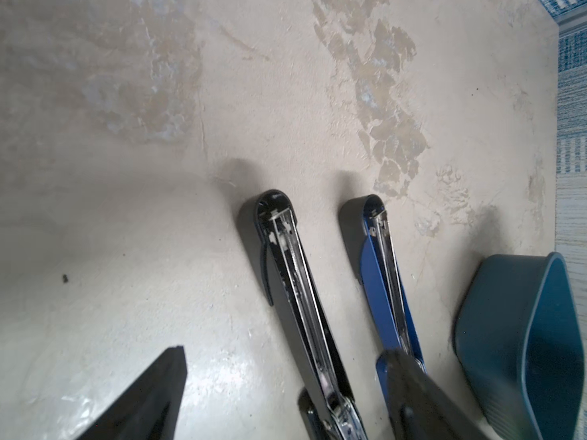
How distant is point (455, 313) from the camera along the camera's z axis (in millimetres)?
318

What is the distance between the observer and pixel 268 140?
0.172 metres

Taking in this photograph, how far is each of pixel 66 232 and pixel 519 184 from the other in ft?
1.794

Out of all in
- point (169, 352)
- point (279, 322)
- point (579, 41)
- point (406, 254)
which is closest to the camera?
point (169, 352)

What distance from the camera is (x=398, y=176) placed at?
0.823 feet

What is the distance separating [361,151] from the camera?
22.2 cm

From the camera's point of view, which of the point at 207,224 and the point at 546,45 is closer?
the point at 207,224

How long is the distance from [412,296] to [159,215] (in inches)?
9.43

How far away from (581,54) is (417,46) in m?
0.550

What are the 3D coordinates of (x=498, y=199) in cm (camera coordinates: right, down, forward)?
(28.1, -2.7, 37.9)

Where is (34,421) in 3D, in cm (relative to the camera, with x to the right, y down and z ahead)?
(-11.1, 8.1, 11.4)

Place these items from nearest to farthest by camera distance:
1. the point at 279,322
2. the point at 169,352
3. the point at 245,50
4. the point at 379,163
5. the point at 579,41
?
the point at 169,352 → the point at 245,50 → the point at 279,322 → the point at 379,163 → the point at 579,41

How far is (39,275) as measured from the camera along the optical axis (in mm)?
112

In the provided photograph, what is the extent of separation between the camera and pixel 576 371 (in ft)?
1.292

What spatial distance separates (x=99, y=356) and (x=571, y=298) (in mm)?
485

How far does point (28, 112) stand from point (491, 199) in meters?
0.456

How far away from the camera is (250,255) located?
16.8cm

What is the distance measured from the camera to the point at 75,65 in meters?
0.115

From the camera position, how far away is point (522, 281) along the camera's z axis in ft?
0.960

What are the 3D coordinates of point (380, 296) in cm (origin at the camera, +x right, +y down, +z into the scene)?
(6.6, 5.4, 20.9)

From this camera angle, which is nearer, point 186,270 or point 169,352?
point 169,352

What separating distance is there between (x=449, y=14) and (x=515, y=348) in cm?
32.6

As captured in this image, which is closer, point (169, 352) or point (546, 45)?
point (169, 352)
